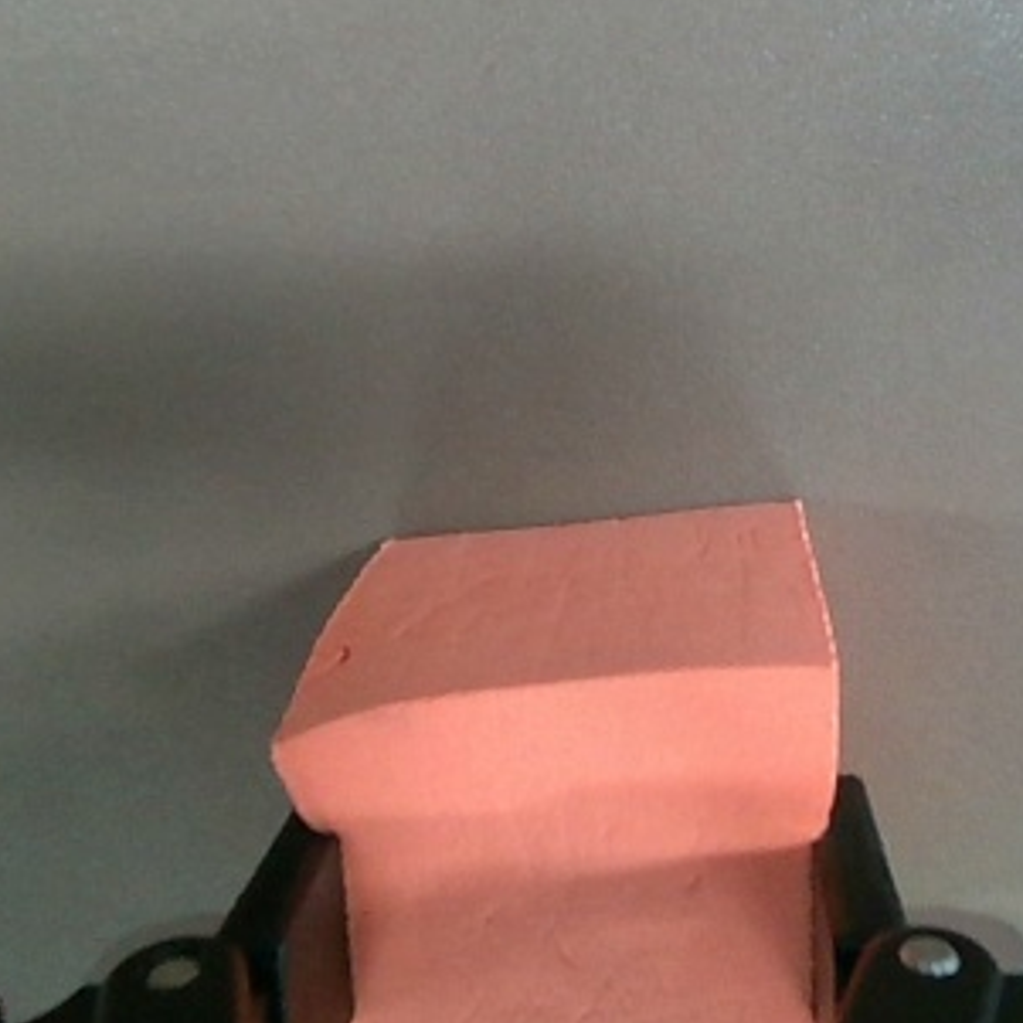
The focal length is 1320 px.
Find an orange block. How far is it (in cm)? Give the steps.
Pixel: (562, 735)
Opposite edges: (338, 836), (817, 836)
Apparent size = 817 − 338 = 479 px
True size ≈ 5.0 cm
Depth = focal length × true size ÷ apparent size = 1320 × 5.0 ÷ 479 = 13.8 cm
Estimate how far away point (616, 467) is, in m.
0.191
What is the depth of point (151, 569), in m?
0.194
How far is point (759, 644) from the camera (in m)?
0.139
